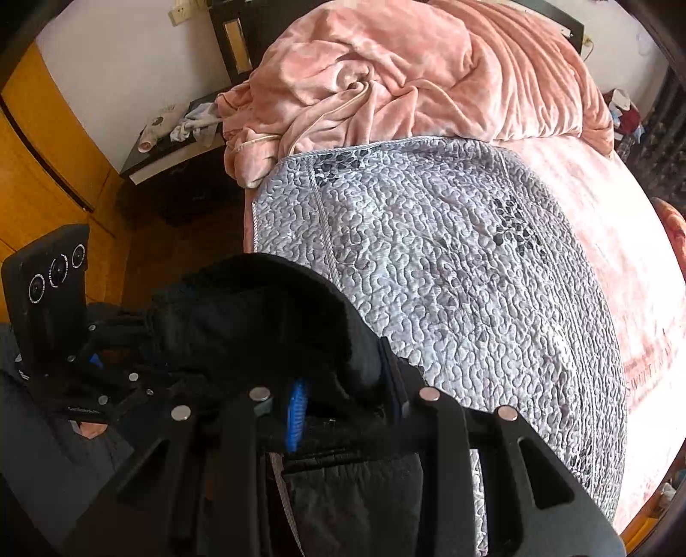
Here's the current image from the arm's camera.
What distance is the surface at (349,125) from the camera at?
A) 0.730 m B) 0.484 m
Answer:
B) 0.484 m
Of the surface at (226,109) and the surface at (461,210), which lies nearer to the camera?
A) the surface at (461,210) B) the surface at (226,109)
Answer:
A) the surface at (461,210)
Depth-wise, which is further back, the surface at (435,402) or the surface at (133,282)?
A) the surface at (133,282) B) the surface at (435,402)
Answer:
A) the surface at (133,282)
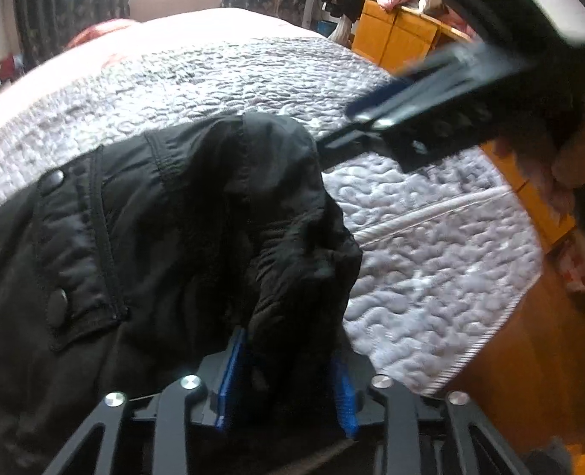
What distance is the surface at (116,189) from the camera at?
A) 0.224 m B) 0.124 m C) 0.407 m
Answer:
B) 0.124 m
Of the surface at (121,92) and the surface at (306,59), which lies nearer to the camera?
A) the surface at (121,92) B) the surface at (306,59)
Answer:
A) the surface at (121,92)
Depth-wise, which is further back, the surface at (454,127) or the surface at (444,217)?
A) the surface at (444,217) B) the surface at (454,127)
Answer:
A) the surface at (444,217)
